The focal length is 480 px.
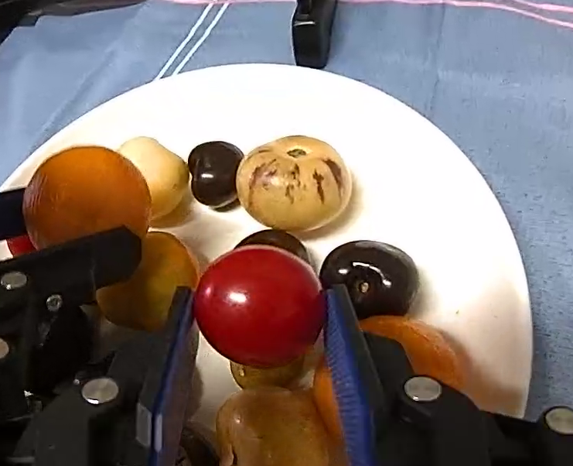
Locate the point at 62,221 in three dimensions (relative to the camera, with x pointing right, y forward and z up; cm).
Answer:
(-6.8, 13.4, 0.2)

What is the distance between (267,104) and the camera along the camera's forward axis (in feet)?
0.717

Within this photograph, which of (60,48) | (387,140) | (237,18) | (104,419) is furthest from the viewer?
(60,48)

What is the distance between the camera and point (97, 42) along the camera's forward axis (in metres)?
0.328

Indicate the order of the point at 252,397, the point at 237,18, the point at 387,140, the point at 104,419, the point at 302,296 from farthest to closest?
the point at 237,18 → the point at 387,140 → the point at 252,397 → the point at 302,296 → the point at 104,419

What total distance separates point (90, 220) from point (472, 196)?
0.427 feet

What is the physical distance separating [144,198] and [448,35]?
190 millimetres

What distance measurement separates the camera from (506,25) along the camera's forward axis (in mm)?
229

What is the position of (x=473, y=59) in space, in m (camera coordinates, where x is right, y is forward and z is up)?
(0.100, 0.226, 0.089)

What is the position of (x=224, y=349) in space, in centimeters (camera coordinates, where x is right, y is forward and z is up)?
(-1.4, 11.1, -2.8)

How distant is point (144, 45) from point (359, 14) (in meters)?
0.156

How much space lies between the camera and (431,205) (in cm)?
17.4

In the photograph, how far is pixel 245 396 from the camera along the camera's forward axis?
13.7cm

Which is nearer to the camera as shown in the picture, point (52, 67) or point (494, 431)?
point (494, 431)

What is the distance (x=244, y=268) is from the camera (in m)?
0.111

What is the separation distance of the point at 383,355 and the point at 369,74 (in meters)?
0.190

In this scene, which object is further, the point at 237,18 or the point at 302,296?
the point at 237,18

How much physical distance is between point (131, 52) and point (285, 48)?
117 mm

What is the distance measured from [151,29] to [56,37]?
0.102m

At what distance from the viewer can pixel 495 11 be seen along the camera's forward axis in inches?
9.33

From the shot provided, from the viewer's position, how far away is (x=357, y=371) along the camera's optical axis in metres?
0.085

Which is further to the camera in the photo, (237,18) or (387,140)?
(237,18)

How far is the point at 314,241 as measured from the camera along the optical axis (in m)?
0.191
